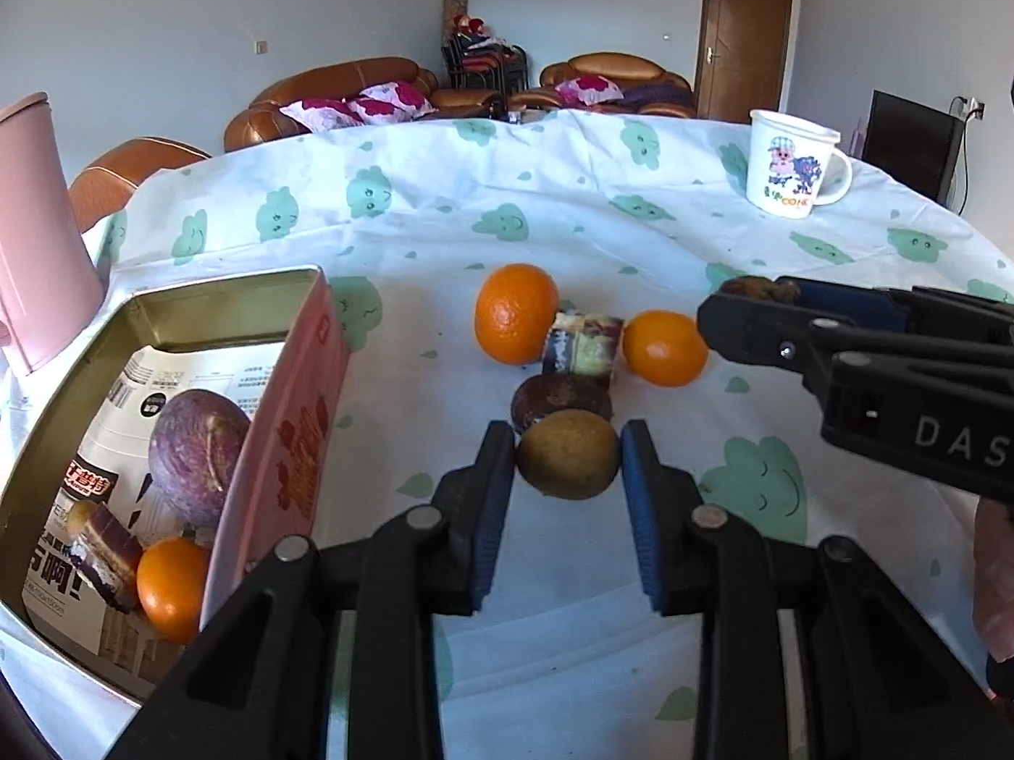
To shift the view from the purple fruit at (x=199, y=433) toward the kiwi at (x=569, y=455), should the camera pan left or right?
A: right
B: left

A

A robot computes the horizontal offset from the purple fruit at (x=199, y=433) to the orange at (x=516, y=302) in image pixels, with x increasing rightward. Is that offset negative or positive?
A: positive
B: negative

A

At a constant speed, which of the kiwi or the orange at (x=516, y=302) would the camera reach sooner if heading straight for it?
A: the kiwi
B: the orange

A

